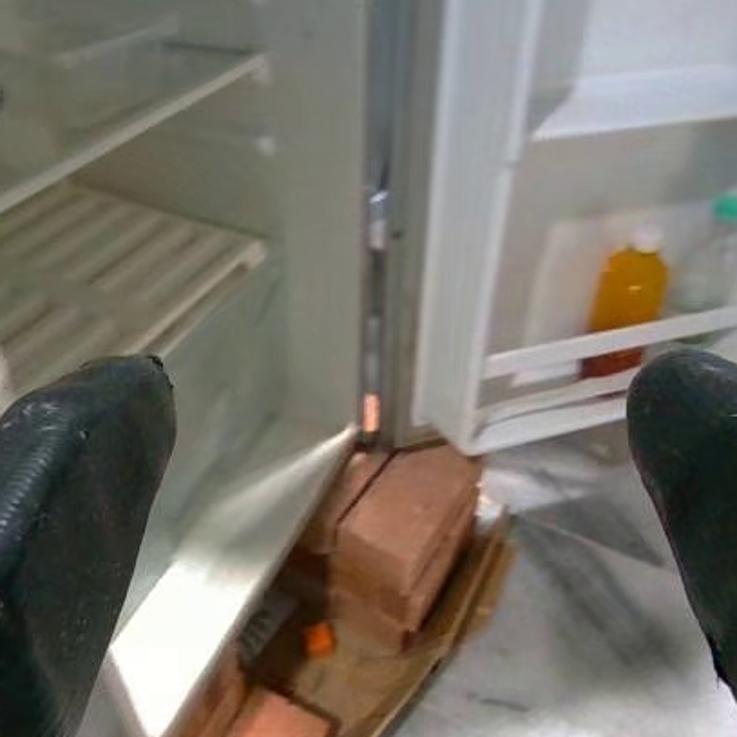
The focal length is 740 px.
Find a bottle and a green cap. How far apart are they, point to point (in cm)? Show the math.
Bottle: at (703, 281), depth ~ 78.9 cm
Green cap: at (732, 205), depth ~ 73.1 cm
Offset in the image plane ~ 7.0 cm
Depth offset = 78.9 - 73.1 = 5.8 cm
Distance = sqrt(offset in the image plane**2 + depth offset**2) = sqrt(7.0**2 + 5.8**2) = 9.1 cm
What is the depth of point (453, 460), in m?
0.861
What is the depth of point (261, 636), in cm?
87.6
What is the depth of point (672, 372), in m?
0.097
